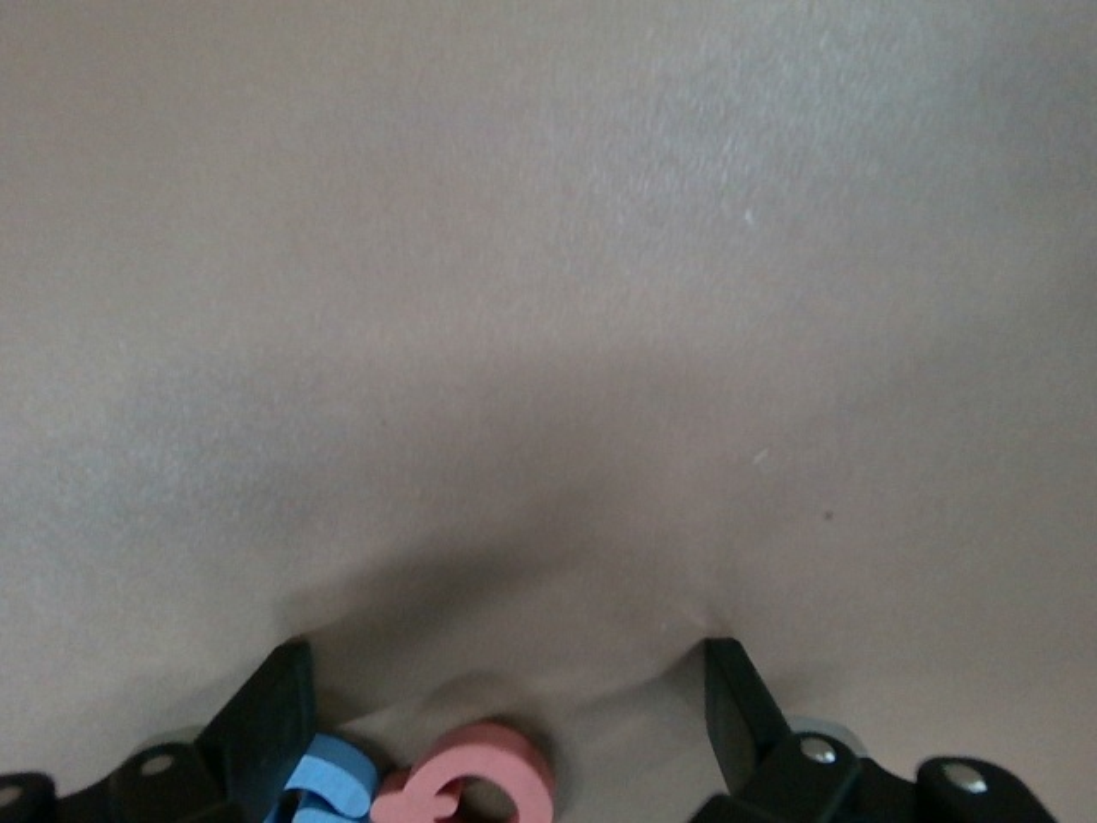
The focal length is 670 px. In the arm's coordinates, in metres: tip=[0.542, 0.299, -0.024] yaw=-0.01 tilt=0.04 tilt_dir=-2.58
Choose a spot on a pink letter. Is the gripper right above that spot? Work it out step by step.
Pink letter: at (472, 782)
Where the gripper would land: (508, 655)
Error right in the image: about -0.007 m
Error up in the image: about -0.020 m
Image right, in the arm's axes = (cos(yaw), sin(yaw)) = (cos(-0.01), sin(-0.01)) = (1.000, -0.010)
Image up, in the arm's axes = (-sin(yaw), cos(yaw)) = (0.010, 1.000)
Move = error right * image right + error up * image up = -0.007 * (1.000, -0.010) + (-0.020) * (0.010, 1.000) = (-0.007, -0.020) m
Goal = tip + move = (0.542, 0.299) + (-0.007, -0.020) = (0.535, 0.279) m
Distance to move = sqrt((-0.007)^2 + (-0.020)^2) = 0.021 m
Lined up (within 0.02 m)? 0.021 >= 0.02, so no
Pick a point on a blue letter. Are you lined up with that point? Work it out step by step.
Blue letter: at (324, 786)
Where the gripper would land: (508, 655)
Error right in the image: about -0.038 m
Error up in the image: about -0.016 m
Image right, in the arm's axes = (cos(yaw), sin(yaw)) = (cos(-0.01), sin(-0.01)) = (1.000, -0.010)
Image up, in the arm's axes = (-sin(yaw), cos(yaw)) = (0.010, 1.000)
Move = error right * image right + error up * image up = -0.038 * (1.000, -0.010) + (-0.016) * (0.010, 1.000) = (-0.038, -0.016) m
Goal = tip + move = (0.542, 0.299) + (-0.038, -0.016) = (0.504, 0.283) m
Distance to move = sqrt((-0.038)^2 + (-0.016)^2) = 0.041 m
Lined up (within 0.02 m)? 0.041 >= 0.02, so no
